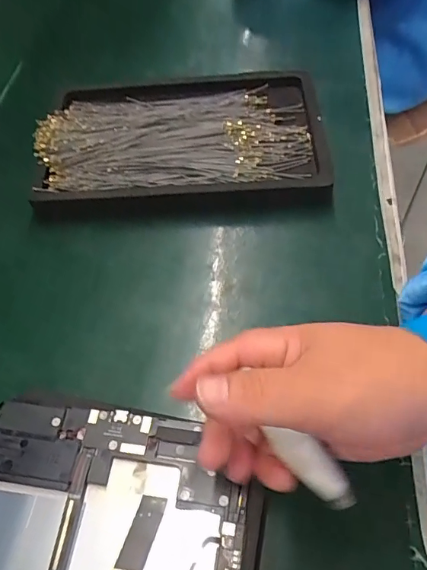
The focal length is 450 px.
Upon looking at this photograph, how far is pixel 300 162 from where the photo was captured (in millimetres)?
384

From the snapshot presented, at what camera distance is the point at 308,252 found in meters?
0.349

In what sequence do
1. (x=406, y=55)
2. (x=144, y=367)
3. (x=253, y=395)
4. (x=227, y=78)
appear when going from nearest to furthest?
(x=253, y=395), (x=144, y=367), (x=227, y=78), (x=406, y=55)

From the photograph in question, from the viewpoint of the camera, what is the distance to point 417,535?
0.242 m

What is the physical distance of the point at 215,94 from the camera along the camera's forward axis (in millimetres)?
437

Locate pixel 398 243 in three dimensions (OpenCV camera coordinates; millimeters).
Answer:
(143, -32, 348)

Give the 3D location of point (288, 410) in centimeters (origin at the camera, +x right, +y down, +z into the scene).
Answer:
(2.9, 4.8, 17.4)

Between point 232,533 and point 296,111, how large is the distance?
0.359 meters

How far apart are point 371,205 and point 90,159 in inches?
9.53

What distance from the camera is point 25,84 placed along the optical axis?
1.750ft

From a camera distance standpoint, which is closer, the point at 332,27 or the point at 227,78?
the point at 227,78

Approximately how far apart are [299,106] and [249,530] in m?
0.363

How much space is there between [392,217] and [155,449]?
0.834 feet

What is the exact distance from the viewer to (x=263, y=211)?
1.209 ft

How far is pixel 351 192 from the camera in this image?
378mm

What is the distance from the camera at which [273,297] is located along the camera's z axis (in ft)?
1.080

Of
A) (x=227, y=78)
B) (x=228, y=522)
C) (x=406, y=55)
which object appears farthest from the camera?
(x=406, y=55)

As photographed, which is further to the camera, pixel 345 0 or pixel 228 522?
pixel 345 0

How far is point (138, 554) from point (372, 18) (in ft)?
2.482

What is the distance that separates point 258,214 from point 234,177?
0.037 meters

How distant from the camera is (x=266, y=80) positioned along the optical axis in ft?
1.435

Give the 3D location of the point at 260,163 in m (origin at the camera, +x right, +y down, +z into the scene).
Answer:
(0.040, -0.103, 0.383)
